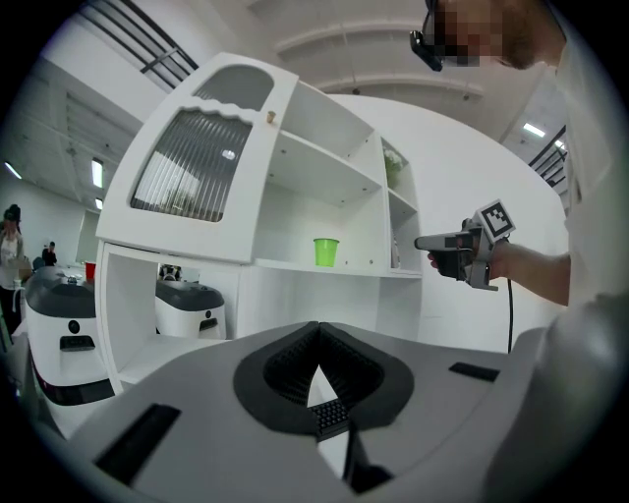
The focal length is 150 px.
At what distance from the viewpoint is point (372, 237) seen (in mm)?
509

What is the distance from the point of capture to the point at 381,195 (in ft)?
1.622

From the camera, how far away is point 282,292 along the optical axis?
104.5cm

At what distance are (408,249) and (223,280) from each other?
147.8 cm

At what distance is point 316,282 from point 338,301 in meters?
0.189

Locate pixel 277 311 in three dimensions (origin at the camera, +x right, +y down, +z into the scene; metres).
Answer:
(-0.283, 0.464, 1.027)

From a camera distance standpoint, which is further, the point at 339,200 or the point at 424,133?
the point at 424,133

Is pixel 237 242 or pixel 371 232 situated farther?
pixel 371 232

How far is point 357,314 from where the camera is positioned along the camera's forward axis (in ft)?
2.729

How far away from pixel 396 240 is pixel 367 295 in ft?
1.173

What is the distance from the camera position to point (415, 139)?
801 millimetres

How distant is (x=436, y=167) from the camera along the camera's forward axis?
2.383 ft

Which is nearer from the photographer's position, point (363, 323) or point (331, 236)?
point (331, 236)

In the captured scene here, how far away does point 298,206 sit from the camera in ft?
1.917

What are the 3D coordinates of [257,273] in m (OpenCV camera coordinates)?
(-0.469, 0.198, 1.145)

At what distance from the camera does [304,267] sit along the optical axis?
1.027ft

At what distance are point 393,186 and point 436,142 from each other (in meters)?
0.550
